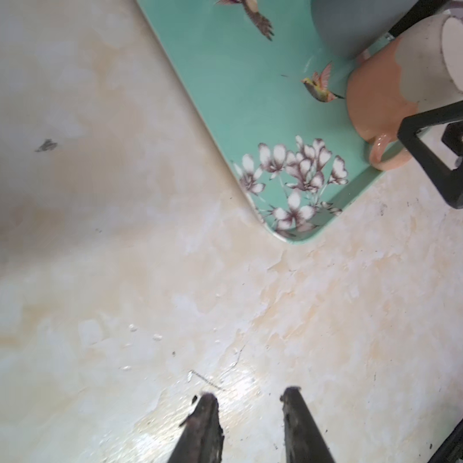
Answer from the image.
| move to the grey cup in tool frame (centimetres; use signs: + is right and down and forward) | 10.6, -14.4, 28.3 |
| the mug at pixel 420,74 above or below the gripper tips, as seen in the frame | above |
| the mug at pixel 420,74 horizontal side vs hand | right |
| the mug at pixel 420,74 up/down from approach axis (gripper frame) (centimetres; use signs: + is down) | -10.0 |
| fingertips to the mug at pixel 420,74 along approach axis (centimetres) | 22.8 |
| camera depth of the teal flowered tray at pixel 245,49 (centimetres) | 26.3 |
